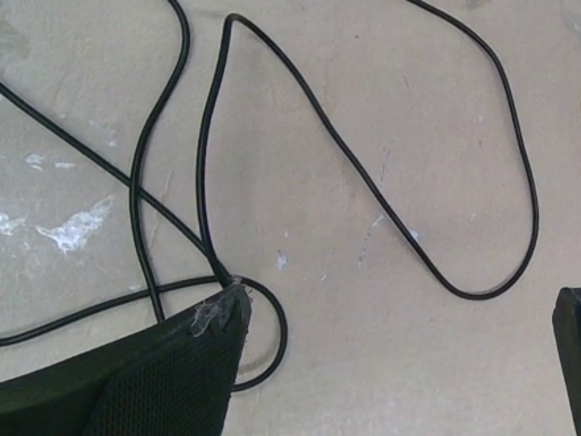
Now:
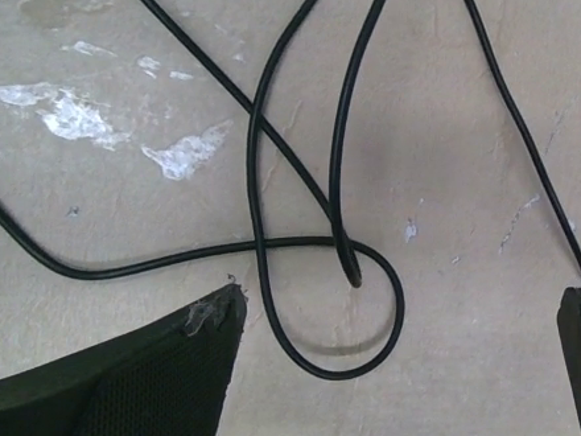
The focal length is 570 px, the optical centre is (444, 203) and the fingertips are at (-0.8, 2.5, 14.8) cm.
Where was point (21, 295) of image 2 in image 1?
out of view
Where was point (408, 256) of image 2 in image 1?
[283, 281]
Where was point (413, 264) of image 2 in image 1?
[288, 287]
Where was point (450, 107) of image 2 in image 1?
[297, 157]
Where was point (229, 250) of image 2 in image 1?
[126, 300]
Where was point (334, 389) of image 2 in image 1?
[238, 403]
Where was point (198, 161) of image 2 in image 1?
[89, 232]
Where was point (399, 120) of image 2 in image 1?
[256, 174]
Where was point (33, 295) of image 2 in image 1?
out of view
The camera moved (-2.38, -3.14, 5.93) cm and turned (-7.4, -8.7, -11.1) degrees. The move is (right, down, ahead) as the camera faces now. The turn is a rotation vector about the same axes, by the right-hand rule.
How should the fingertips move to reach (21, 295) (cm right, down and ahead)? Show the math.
Same point in image 1: out of view, so can't triangulate
Estimated depth ≈ 19.0 cm
Right of the camera ≈ -14.3 cm
Down from the camera ≈ 3.1 cm
Offset = (right, down, depth) − fingertips = (-14.3, 3.1, 19.0) − (-0.8, 2.5, 14.8) = (-13.5, 0.6, 4.2) cm
Between the fingers? no
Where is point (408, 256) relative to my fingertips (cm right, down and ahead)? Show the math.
Same point in image 1: (283, 281)
Lens distortion: small
Corrected for the turn = (283, 281) rotated by (7.4, 8.7, 11.1) degrees = (369, 183)
Shift in y = 183 − 256 = -73 px
Pixels from centre = 183 − 203 = -20 px
Depth = (focal length × move down − pixels from centre × move ahead) ÷ shift = (570 × (-3.14) − (-20) × 5.93) ÷ (-73) = (-1789.8 − (-118.6)) ÷ (-73) = -1671.2 ÷ (-73) = 22.9 cm
Right of the camera = (x − centre x) × depth ÷ focal length = (408 − 444) × 22.9 ÷ 570 = -1.4 cm
Down from the camera = (y − centre y) × depth ÷ focal length = (256 − 203) × 22.9 ÷ 570 = 2.1 cm
Offset = (right, down, depth) − fingertips = (-1.4, 2.1, 22.9) − (-0.8, 2.5, 14.8) = (-0.6, -0.4, 8.1) cm
Between the fingers? no
